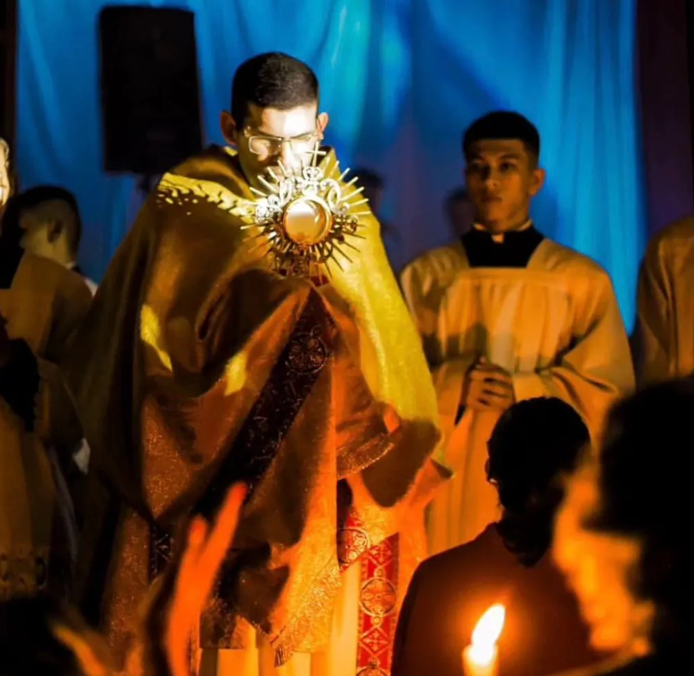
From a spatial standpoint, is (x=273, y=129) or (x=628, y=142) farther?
(x=628, y=142)

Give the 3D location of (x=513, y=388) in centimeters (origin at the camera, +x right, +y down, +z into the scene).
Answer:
(49, 15, 473)

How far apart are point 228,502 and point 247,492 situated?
0.05 meters

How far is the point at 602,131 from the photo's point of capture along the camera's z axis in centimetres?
566

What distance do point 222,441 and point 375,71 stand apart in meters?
1.88

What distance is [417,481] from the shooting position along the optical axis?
437cm

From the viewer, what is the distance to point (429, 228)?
5.57 m

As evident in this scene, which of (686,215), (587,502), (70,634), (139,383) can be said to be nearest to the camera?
(587,502)

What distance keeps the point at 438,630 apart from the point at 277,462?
91 centimetres

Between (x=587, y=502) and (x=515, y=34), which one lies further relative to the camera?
(x=515, y=34)

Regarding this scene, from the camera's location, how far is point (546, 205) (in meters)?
5.66

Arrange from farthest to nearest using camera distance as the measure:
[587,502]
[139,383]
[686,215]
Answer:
[686,215] → [139,383] → [587,502]

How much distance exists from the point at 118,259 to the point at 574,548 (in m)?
1.70

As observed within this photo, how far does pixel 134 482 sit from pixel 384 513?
2.22ft

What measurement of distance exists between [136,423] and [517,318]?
51.9 inches

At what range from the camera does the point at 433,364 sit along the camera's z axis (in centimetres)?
487

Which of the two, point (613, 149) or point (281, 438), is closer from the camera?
point (281, 438)

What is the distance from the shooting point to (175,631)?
8.44 feet

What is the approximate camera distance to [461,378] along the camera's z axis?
4.76m

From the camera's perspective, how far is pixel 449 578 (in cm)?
348

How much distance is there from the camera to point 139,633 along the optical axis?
345 centimetres

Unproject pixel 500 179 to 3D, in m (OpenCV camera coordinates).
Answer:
(0.46, -0.48, 4.89)

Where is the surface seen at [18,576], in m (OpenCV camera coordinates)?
(-0.89, 0.64, 4.35)
